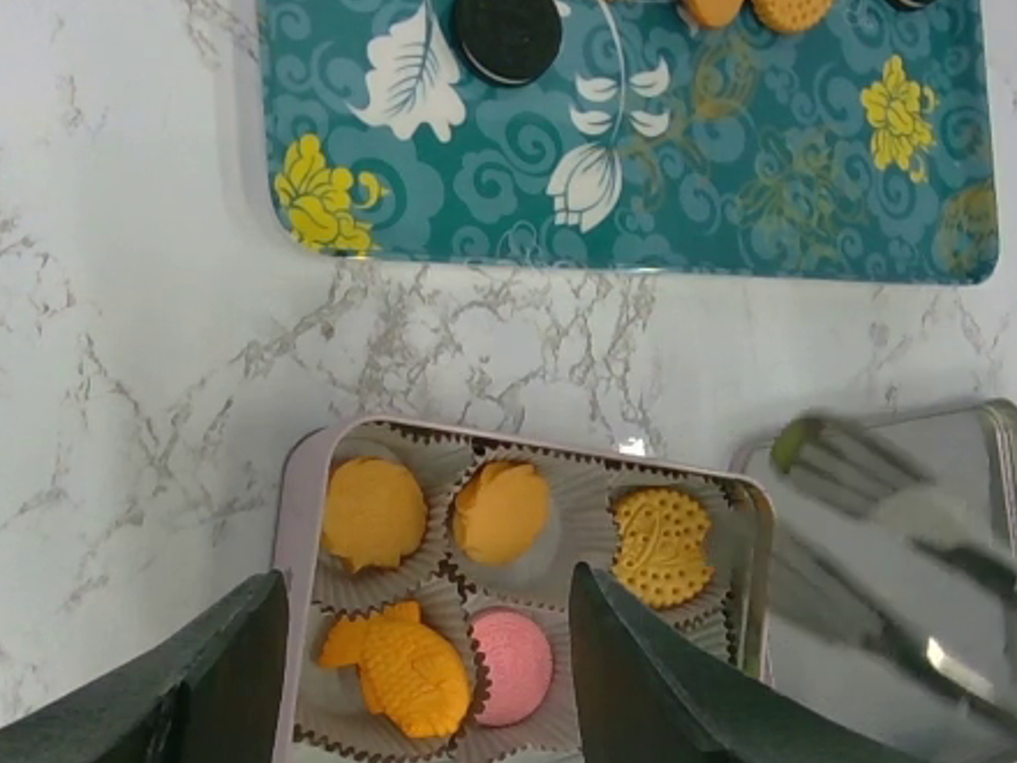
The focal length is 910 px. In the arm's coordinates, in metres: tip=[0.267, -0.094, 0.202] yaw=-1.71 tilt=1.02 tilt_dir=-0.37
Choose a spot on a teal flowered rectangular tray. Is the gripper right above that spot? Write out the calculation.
Teal flowered rectangular tray: at (740, 149)
Spot straight below the gripper: (242, 576)
Gap right in the picture ≈ 0.222 m
Gap up in the picture ≈ 0.194 m
Picture right, in the arm's axes = (cos(yaw), sin(yaw)) = (cos(-1.71), sin(-1.71)) = (-0.139, -0.990)
Picture up, in the arm's axes = (-sin(yaw), cos(yaw)) = (0.990, -0.139)
Move = gap right · picture right + gap up · picture up = 0.222 · (-0.139, -0.990) + 0.194 · (0.990, -0.139) = (0.161, -0.247) m
New position = tip + move = (0.267, -0.094) + (0.161, -0.247) = (0.428, -0.341) m
Length of the move = √(0.161² + (-0.247)²) = 0.295 m
Lined up (within 0.02 m)? 0.295 ≥ 0.02, so no
